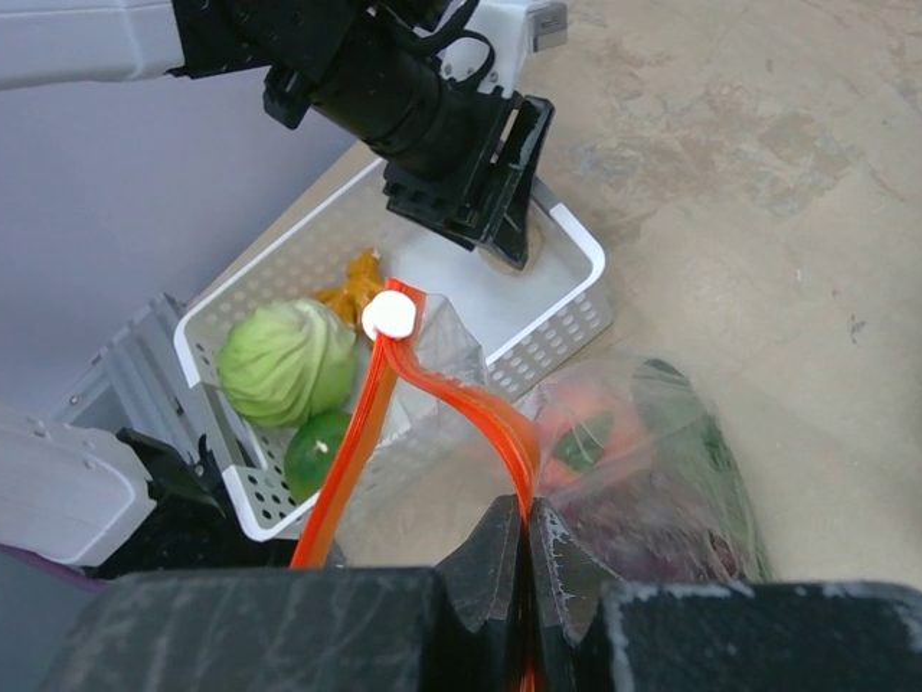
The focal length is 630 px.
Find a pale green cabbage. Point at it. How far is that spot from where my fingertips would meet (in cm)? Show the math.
Where the fingertips would meet: at (524, 508), depth ≈ 14.6 cm
Pale green cabbage: at (287, 359), depth ≈ 42.8 cm
Forward = object depth - fingertip depth = 42.8 - 14.6 = 28.2 cm
Right of the fingertips ≈ -16.7 cm
Down from the fingertips ≈ -3.2 cm
Distance = √(forward² + right² + down²) = √(28.2² + (-16.7)² + (-3.2)²) = 32.9 cm
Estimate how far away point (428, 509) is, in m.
0.463
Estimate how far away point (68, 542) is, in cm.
33.1
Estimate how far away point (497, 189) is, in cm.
38.9
